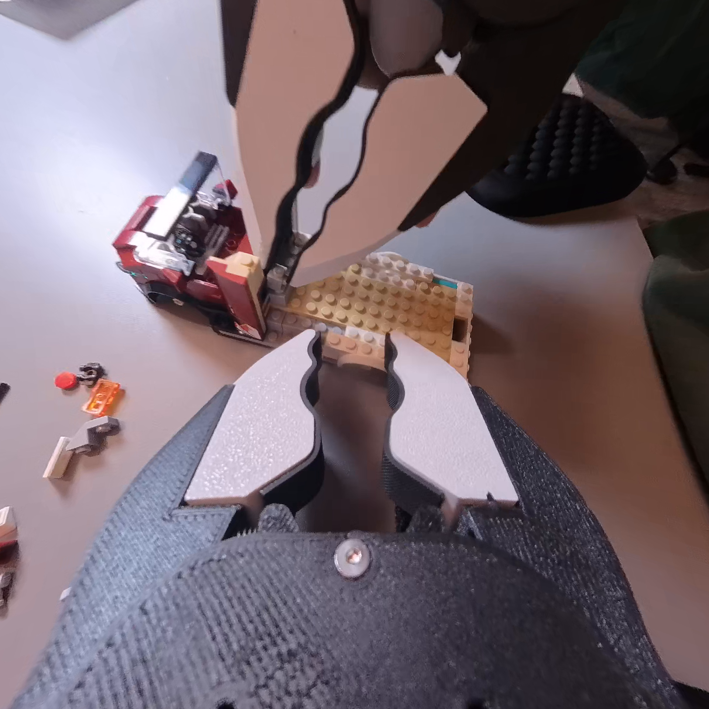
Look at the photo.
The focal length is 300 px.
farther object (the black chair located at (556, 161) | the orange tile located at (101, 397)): black chair
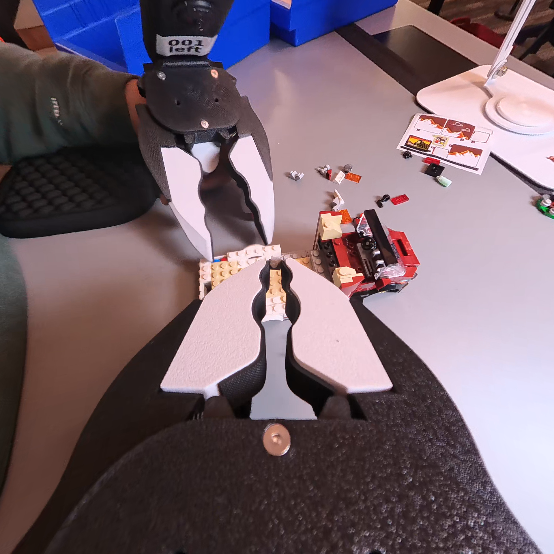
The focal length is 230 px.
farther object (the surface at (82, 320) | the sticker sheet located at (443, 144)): sticker sheet located at (443, 144)
